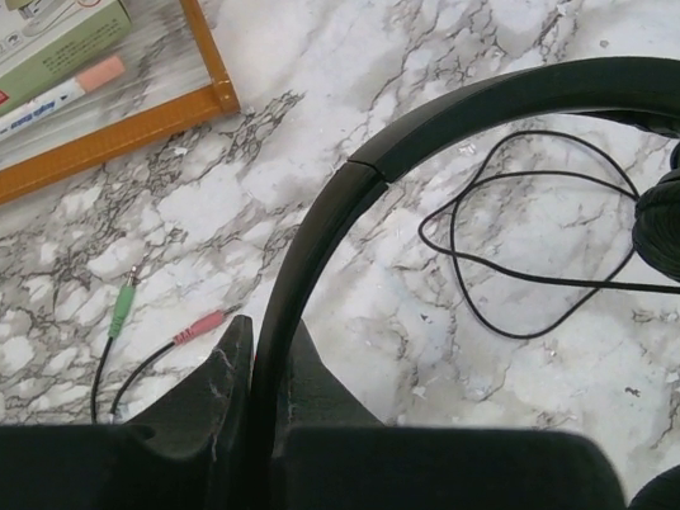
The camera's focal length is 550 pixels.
<question>Determine whether pixel (x=8, y=316) or pixel (x=359, y=170) is closer to the camera.</question>
<answer>pixel (x=359, y=170)</answer>
<question>How much distance separates the camera from pixel (x=539, y=278), in centimetres? Roughly is fine. Leave out the unit.</question>
<answer>36</answer>
<question>Out of pixel (x=656, y=118) and pixel (x=180, y=237), which is closer in?</question>
<answer>pixel (x=656, y=118)</answer>
<question>What's the distance from my viewpoint to pixel (x=37, y=357), in centimetres? Roughly is fine. Leave out the unit.</question>
<answer>34</answer>
<question>need distance pixel (x=180, y=237) to pixel (x=656, y=118)
Give it in centimetres. Roughly is fine. Leave out the unit.</question>
<answer>30</answer>
<question>How far from the camera would you say pixel (x=211, y=339) is, in centimetres? Roughly is fine. Leave out the unit.</question>
<answer>35</answer>
